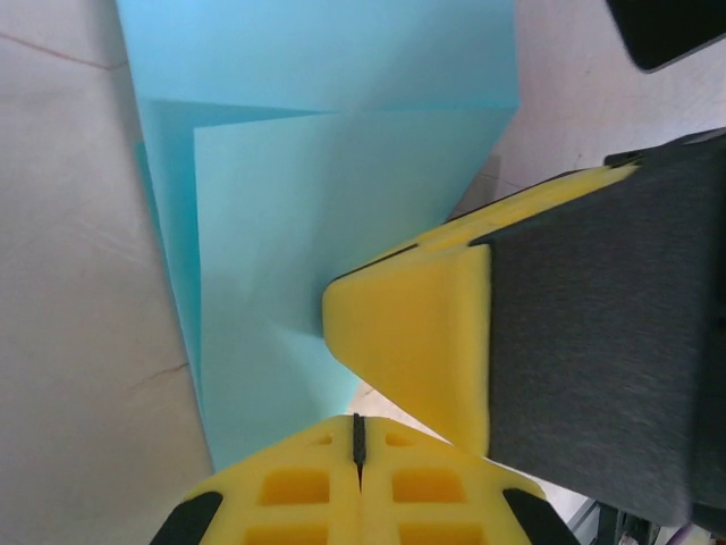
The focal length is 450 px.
Input: From this vantage point, how far off is the surface at <19, 208> in mm? Number only.
Output: 61
Input: Distance between the surface at <633, 137> and the surface at <210, 139> please
Report lengths in mm. Number only.
Output: 184
Input: Say whether the surface at <619, 426> sits closer to the lens than the surface at <290, 246> does. True or false?
Output: True
Input: What is the distance between the camera and the surface at <210, 139> in mm? Number only.
Output: 75
